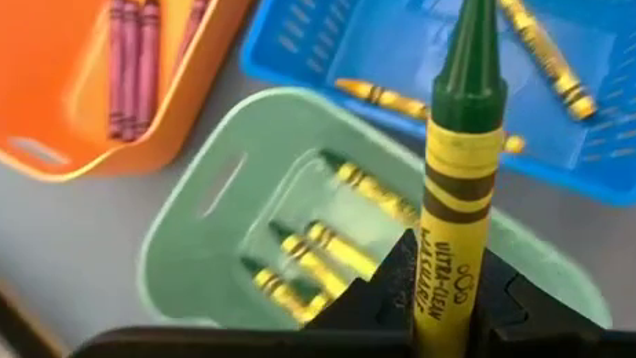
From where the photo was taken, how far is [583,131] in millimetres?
183

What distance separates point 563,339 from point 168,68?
24.6cm

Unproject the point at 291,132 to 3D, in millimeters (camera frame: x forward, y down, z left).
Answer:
(196, -20, 11)

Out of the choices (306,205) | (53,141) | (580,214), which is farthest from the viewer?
(53,141)

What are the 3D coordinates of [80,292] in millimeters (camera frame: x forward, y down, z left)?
(259, 62, 129)

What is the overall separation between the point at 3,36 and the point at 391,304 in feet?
0.821

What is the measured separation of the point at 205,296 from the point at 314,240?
5.4 centimetres

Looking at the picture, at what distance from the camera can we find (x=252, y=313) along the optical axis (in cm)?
20.8

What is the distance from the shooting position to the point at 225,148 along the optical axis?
17.9 cm

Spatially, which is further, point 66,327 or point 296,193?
point 66,327

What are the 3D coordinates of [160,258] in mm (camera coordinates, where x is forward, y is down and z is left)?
(181, 31, 61)

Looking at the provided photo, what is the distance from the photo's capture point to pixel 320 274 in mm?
208

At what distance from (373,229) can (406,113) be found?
0.183 ft

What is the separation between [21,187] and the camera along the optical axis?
27.9cm

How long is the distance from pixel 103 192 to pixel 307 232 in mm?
124

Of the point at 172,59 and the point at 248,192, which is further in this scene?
the point at 172,59

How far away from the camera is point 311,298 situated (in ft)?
0.689

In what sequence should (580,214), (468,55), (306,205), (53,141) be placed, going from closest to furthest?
(468,55) < (580,214) < (306,205) < (53,141)

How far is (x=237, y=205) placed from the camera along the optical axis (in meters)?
0.207

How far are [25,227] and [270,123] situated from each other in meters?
0.182

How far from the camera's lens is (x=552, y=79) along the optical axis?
185 mm

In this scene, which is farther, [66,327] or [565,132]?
[66,327]

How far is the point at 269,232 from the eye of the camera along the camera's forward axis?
22.2 cm
